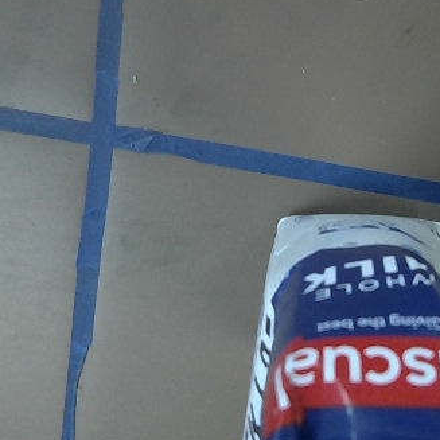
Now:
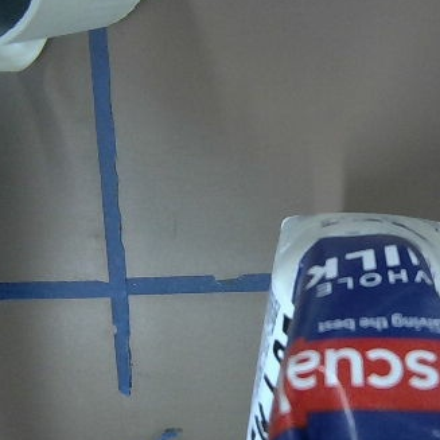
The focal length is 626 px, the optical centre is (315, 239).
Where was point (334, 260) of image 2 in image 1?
moved
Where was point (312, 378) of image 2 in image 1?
moved
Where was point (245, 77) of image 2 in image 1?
out of view
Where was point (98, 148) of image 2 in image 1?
out of view
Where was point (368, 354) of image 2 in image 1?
moved
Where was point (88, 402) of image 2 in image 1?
out of view
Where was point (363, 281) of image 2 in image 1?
moved
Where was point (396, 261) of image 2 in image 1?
moved
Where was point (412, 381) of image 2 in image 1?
moved
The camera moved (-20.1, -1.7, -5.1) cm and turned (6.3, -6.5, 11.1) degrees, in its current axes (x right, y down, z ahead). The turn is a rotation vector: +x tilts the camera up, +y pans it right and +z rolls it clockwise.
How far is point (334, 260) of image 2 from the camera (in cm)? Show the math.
Match in image 1: it moved, so can't triangulate
Estimated depth ≈ 18.9 cm
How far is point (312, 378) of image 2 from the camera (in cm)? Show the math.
Match in image 1: it moved, so can't triangulate
Estimated depth ≈ 14.7 cm
